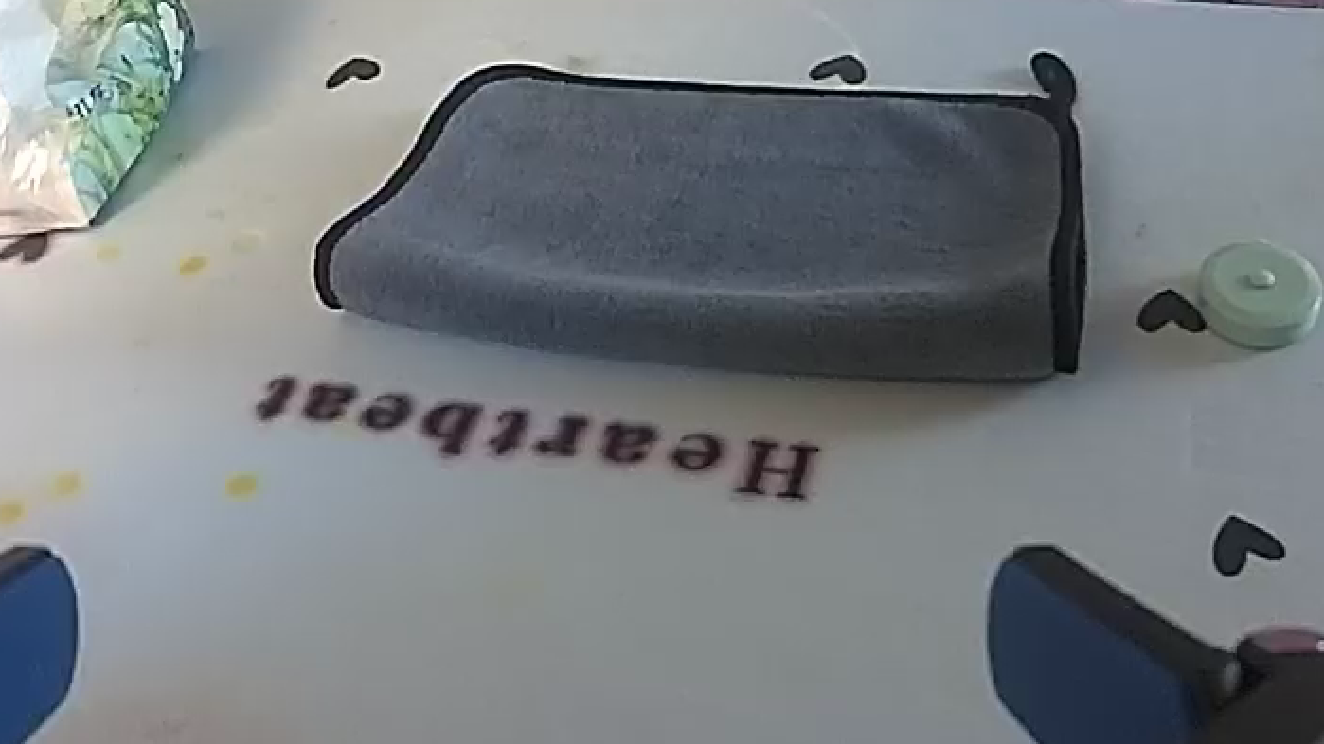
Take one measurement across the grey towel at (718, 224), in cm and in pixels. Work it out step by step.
Actual span: about 30.8 cm
Edges: (327, 234), (1080, 215)
Apparent span = sqrt((1080 - 327)^2 + (234 - 215)^2) = 753 px
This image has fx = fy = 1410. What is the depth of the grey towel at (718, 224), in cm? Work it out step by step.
Depth = focal length * actual span / apparent span = 1410 * 30.8 / 753 = 57.7 cm
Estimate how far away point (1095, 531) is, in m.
0.43
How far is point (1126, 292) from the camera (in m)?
0.52
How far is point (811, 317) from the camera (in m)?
0.51
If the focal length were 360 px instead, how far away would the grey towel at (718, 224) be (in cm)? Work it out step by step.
Depth = focal length * actual span / apparent span = 360 * 30.8 / 753 = 14.7 cm
